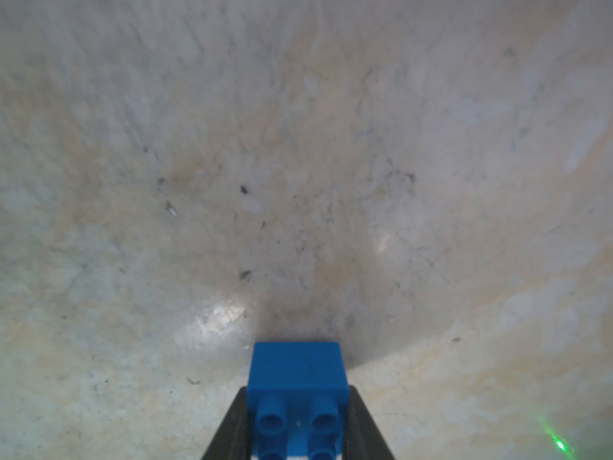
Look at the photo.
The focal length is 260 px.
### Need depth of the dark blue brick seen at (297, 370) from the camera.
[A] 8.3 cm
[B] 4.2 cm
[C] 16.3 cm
[A]

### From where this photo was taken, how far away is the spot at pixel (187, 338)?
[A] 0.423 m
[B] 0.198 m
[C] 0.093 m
[C]

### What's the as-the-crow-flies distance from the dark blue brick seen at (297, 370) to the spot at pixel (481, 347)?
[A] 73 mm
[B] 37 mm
[A]

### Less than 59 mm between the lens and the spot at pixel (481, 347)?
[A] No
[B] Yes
[A]

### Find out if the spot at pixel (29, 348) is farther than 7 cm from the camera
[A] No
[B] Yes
[B]

